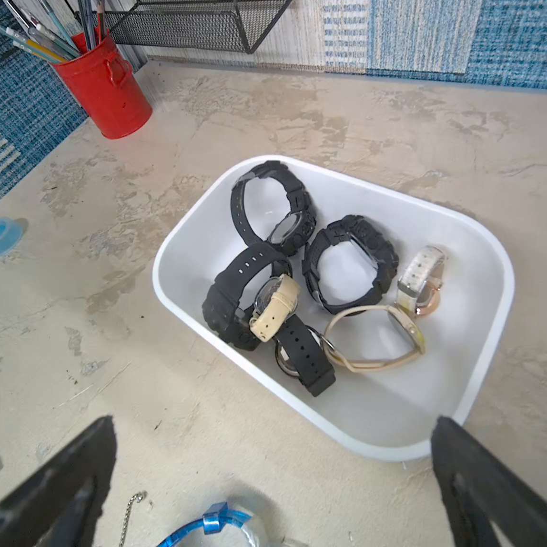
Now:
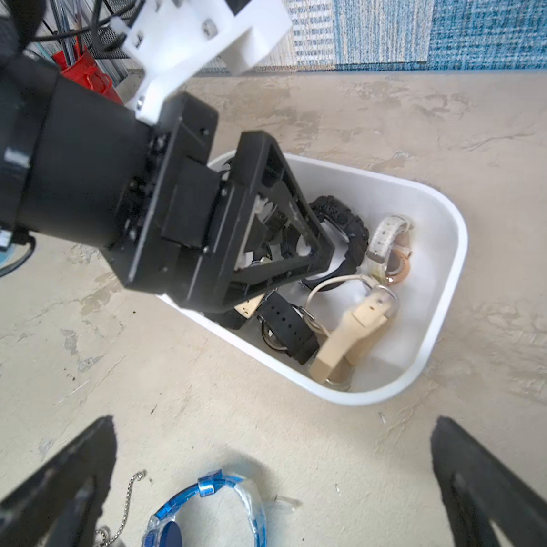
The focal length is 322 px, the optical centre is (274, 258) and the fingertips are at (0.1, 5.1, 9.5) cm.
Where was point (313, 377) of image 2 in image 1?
[325, 414]
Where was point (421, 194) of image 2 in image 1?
[462, 225]
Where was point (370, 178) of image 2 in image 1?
[406, 203]
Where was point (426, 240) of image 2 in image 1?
[463, 274]
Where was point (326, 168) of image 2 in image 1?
[356, 186]
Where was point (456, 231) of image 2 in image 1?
[501, 271]
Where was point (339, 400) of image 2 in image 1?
[355, 446]
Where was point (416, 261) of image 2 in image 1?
[447, 294]
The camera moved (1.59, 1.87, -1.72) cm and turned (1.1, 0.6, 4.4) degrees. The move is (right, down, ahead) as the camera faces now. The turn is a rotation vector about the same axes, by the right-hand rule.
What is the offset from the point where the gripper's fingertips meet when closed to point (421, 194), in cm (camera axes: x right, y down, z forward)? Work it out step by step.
Match in image 1: (462, 225)
Lens distortion: small
With the camera's turn undone = (462, 225) rotated by (-1.1, -0.6, -4.4) degrees = (454, 217)
Parallax in x = 454 - 421 = 33 px
Pixels from centre = 454 - 274 = 180 px
Depth = (focal length · move right - pixels from centre · move ahead) / parallax = (322 · 1.59 - 180 · (-1.72)) / 33 = (511.98 - (-309.6)) / 33 = 821.58 / 33 = 24.9 cm
Right of the camera ≈ 11.5 cm
Down from the camera ≈ -4.7 cm
Offset = (right, down, depth) - fingertips = (11.5, -4.7, 24.9) - (0.1, 5.1, 9.5) = (11.4, -9.8, 15.4) cm
Would closing now pinch that exact spot? no
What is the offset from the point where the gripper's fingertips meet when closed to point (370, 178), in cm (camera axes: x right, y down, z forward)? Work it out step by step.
Match in image 1: (406, 203)
Lens distortion: small
With the camera's turn undone = (406, 203) rotated by (-1.1, -0.6, -4.4) degrees = (397, 200)
Parallax in x = 397 - 370 = 27 px
Pixels from centre = 397 - 274 = 123 px
Depth = (focal length · move right - pixels from centre · move ahead) / parallax = (322 · 1.59 - 123 · (-1.72)) / 27 = (511.98 - (-211.56)) / 27 = 723.54 / 27 = 26.8 cm
Right of the camera ≈ 8.0 cm
Down from the camera ≈ -6.2 cm
Offset = (right, down, depth) - fingertips = (8.0, -6.2, 26.8) - (0.1, 5.1, 9.5) = (7.9, -11.3, 17.3) cm
Would closing now pinch that exact spot? no
